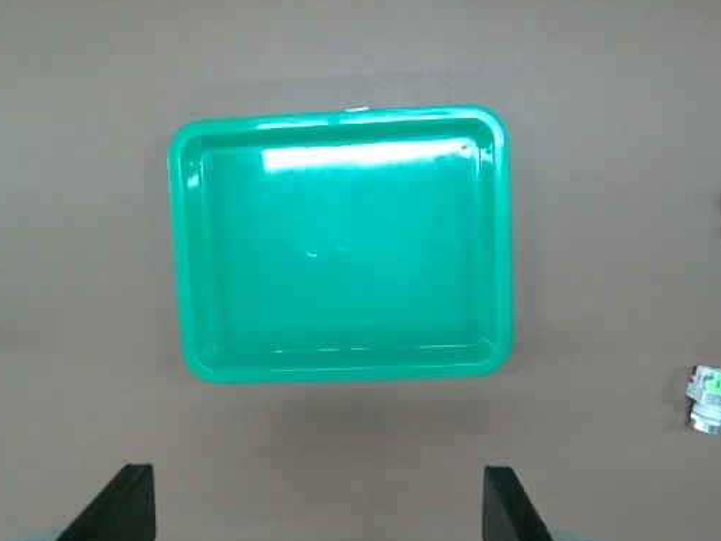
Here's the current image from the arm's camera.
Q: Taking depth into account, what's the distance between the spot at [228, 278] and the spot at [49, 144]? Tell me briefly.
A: About 23.5 cm.
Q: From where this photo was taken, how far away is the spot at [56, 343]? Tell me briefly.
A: Approximately 60.1 cm.
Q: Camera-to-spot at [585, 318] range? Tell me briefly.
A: Roughly 57.3 cm.
